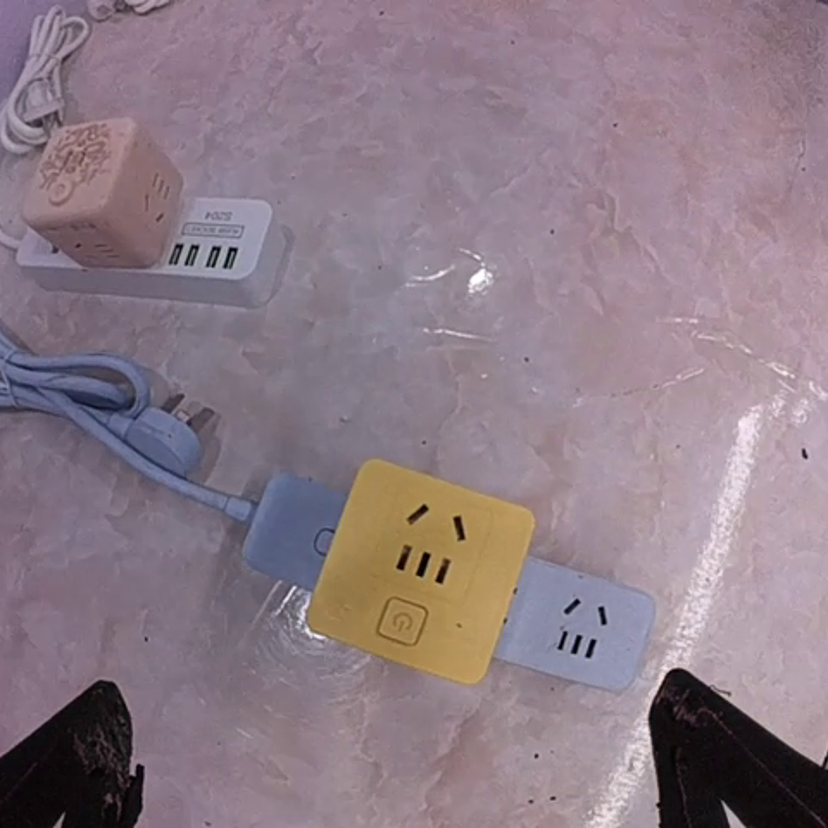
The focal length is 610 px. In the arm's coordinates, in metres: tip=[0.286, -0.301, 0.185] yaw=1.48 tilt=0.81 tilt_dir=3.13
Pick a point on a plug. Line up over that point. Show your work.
Plug: at (420, 577)
Going straight down, the gripper lands at: (412, 676)
Offset right in the image ≈ 0.003 m
Offset up in the image ≈ 0.030 m
Image right, in the arm's axes = (cos(yaw), sin(yaw)) = (cos(1.48), sin(1.48)) = (0.091, 0.996)
Image up, in the arm's axes = (-sin(yaw), cos(yaw)) = (-0.996, 0.091)
Move = offset right · image right + offset up · image up = 0.003 · (0.091, 0.996) + 0.030 · (-0.996, 0.091) = (-0.030, 0.006) m
Target = tip + move = (0.286, -0.301) + (-0.030, 0.006) = (0.256, -0.295) m
Distance to move = √((-0.030)² + 0.006²) = 0.031 m
Lined up before moving (within 0.02 m)? 0.031 ≥ 0.02, so no
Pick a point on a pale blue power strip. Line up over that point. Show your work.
Pale blue power strip: at (577, 628)
Going straight down, the gripper lands at: (412, 676)
Offset right in the image ≈ 0.063 m
Offset up in the image ≈ 0.011 m
Image right, in the arm's axes = (cos(yaw), sin(yaw)) = (cos(1.48), sin(1.48)) = (0.091, 0.996)
Image up, in the arm's axes = (-sin(yaw), cos(yaw)) = (-0.996, 0.091)
Move = offset right · image right + offset up · image up = 0.063 · (0.091, 0.996) + 0.011 · (-0.996, 0.091) = (-0.005, 0.064) m
Target = tip + move = (0.286, -0.301) + (-0.005, 0.064) = (0.281, -0.237) m
Distance to move = √((-0.005)² + 0.064²) = 0.064 m
Lined up before moving (within 0.02 m)? 0.064 ≥ 0.02, so no
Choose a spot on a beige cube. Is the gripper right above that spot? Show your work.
Beige cube: at (100, 199)
Going straight down, the gripper lands at: (412, 676)
Offset right in the image ≈ -0.129 m
Offset up in the image ≈ 0.188 m
Image right, in the arm's axes = (cos(yaw), sin(yaw)) = (cos(1.48), sin(1.48)) = (0.091, 0.996)
Image up, in the arm's axes = (-sin(yaw), cos(yaw)) = (-0.996, 0.091)
Move = offset right · image right + offset up · image up = -0.129 · (0.091, 0.996) + 0.188 · (-0.996, 0.091) = (-0.199, -0.111) m
Target = tip + move = (0.286, -0.301) + (-0.199, -0.111) = (0.087, -0.412) m
Distance to move = √((-0.199)² + (-0.111)²) = 0.228 m
Lined up (within 0.02 m)? 0.228 ≥ 0.02, so no
